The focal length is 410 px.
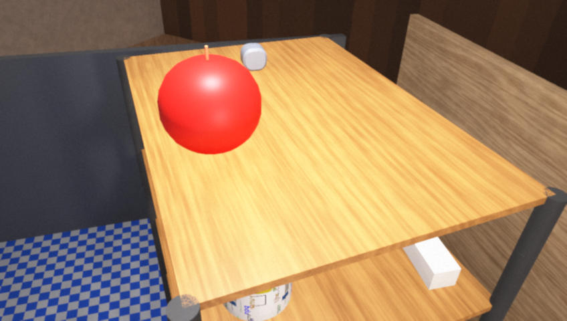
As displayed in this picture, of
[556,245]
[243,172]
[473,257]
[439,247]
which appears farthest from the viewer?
[473,257]

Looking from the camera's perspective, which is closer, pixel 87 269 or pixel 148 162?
pixel 148 162

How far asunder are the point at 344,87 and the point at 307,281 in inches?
8.31

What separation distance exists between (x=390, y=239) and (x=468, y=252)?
0.695 m

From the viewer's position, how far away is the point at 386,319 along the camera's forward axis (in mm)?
369

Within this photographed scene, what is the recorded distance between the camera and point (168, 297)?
766 millimetres

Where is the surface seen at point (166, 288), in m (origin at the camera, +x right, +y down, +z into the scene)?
(-0.212, 0.232, 0.751)

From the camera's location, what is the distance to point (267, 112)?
40.6 cm

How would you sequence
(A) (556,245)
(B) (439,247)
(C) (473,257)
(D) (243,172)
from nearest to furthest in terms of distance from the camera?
(D) (243,172), (B) (439,247), (A) (556,245), (C) (473,257)

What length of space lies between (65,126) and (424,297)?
0.769 m

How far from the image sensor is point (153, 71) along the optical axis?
1.571 feet

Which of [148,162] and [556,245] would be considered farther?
[556,245]

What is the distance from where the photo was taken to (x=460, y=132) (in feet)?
1.263

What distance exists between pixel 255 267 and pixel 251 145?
0.134 m

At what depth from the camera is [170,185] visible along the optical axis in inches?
12.10

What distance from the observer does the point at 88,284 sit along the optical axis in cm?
87.2

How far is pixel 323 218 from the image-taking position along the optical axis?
0.283 meters

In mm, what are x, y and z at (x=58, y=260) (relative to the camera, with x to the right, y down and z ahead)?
(-501, 222, 923)

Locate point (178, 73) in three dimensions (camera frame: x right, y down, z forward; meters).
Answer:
(-0.076, -0.063, 0.303)

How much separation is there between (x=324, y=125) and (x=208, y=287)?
20.3 centimetres

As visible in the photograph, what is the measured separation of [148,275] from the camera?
2.942ft

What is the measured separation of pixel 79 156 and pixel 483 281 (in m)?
0.885

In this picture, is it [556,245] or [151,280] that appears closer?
[556,245]
